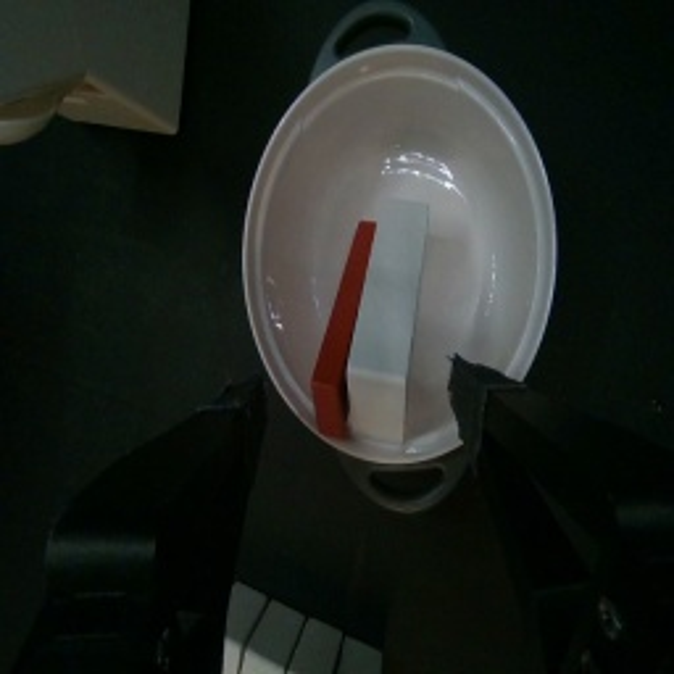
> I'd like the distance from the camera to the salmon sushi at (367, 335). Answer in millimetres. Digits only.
173
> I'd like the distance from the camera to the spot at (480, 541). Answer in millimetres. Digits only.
233
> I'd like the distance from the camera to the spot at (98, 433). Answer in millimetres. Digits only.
269
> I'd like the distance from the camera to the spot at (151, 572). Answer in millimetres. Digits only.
69
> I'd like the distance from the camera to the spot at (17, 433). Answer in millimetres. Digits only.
286
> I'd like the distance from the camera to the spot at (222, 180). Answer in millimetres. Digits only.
243
